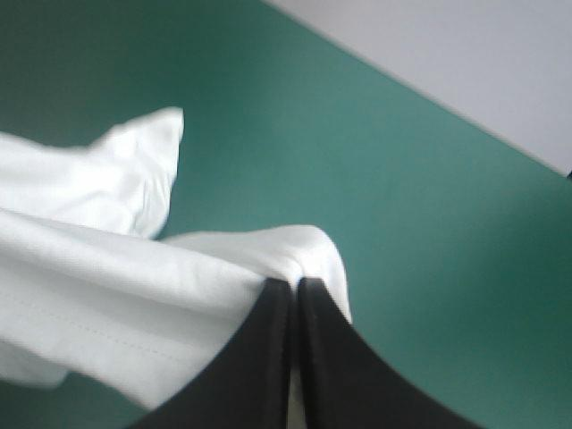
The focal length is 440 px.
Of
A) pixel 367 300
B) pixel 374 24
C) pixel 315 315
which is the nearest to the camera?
pixel 315 315

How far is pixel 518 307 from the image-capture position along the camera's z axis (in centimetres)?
52.6

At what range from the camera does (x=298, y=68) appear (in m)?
0.581

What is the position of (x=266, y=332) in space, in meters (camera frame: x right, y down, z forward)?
(-0.004, 0.028, 0.089)

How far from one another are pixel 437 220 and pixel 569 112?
0.336 meters

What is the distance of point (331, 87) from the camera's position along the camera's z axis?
584 millimetres

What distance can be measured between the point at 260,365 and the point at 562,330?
575 mm

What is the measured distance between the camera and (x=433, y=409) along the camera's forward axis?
0.205 ft

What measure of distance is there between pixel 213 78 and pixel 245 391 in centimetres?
50.6

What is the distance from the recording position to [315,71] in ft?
1.929

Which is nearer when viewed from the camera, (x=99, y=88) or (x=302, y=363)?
(x=302, y=363)

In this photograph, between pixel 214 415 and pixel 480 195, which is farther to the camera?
pixel 480 195

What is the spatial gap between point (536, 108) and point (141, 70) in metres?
0.579

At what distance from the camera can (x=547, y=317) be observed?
0.529m

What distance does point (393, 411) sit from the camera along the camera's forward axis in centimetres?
6.2

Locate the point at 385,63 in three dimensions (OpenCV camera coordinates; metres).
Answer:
(0.147, -0.192, 0.650)

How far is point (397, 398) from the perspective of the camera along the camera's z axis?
0.066m
